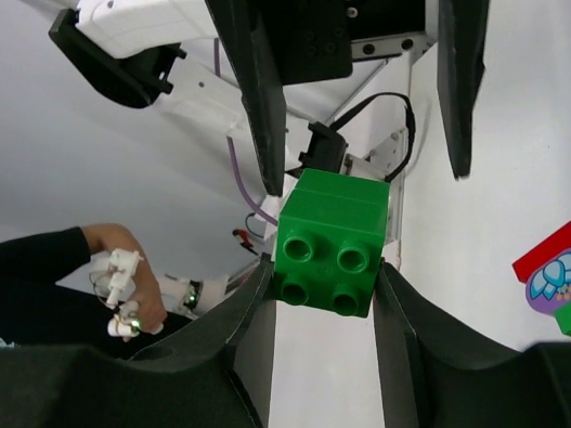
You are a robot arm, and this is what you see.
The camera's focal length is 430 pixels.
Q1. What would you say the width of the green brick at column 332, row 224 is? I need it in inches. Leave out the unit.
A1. 1.2

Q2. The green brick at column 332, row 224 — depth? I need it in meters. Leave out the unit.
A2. 0.123

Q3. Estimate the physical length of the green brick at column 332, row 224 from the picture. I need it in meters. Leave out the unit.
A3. 0.046

